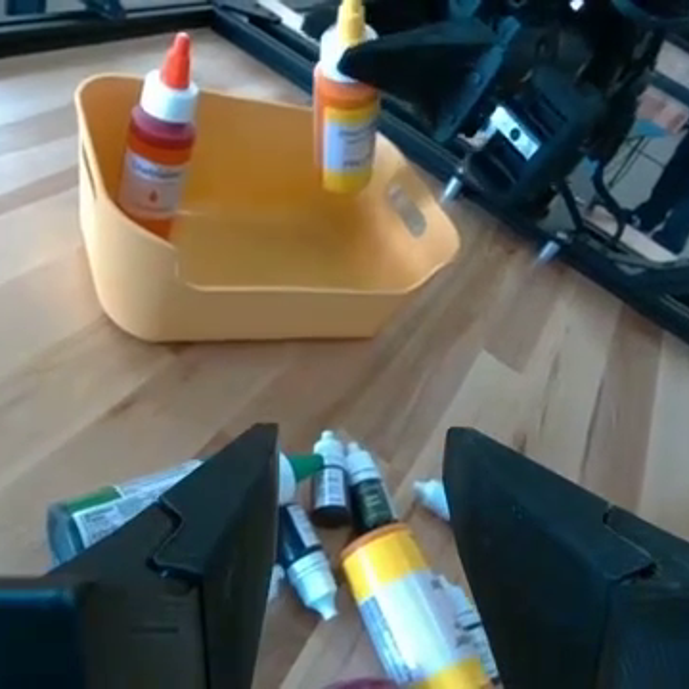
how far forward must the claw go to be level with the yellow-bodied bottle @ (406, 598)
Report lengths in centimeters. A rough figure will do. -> 10 centimeters.
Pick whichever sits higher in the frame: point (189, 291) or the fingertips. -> Point (189, 291) is higher in the frame.
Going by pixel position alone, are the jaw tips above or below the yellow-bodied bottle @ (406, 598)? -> In the picture, the jaw tips are above the yellow-bodied bottle @ (406, 598).
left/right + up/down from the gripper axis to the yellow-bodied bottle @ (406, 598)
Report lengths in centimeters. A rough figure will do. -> It's 3 centimeters to the right and 12 centimeters down.
